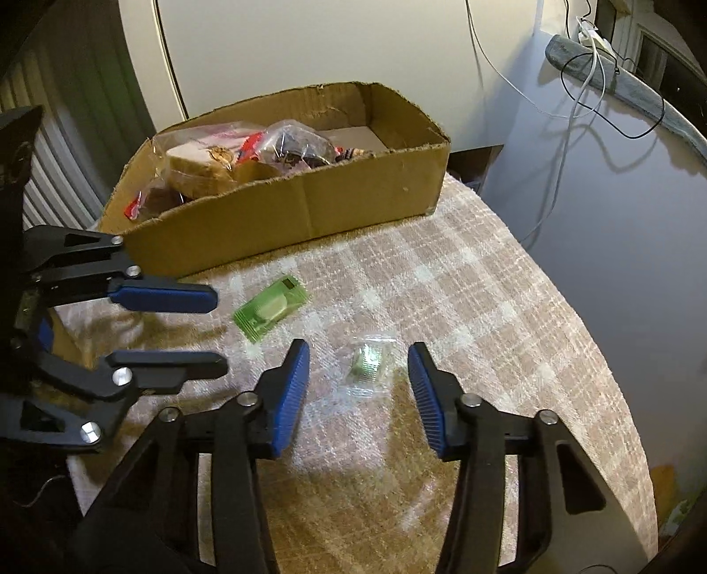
Which is closest to the camera between point <356, 391> and point <430, 287>? Point <356, 391>
I'd like the distance from the camera to point <549, 324>. Report lengths in millimetres. 148 millimeters
what depth is point <146, 185> at
Report lengths in millimetres. 197 millimeters
Tell me the distance between the camera and point <297, 451>. Report lengths in millimetres. 115 millimeters
What distance is point <387, 292> from the camera at in millimetres? 166 millimeters
Could you estimate how far point <553, 128> is from the camera in millimetres? 382 millimeters
Measure the straight-line distance from point <387, 292> to point <553, 128>. Report lengths in millimetres. 544 millimeters
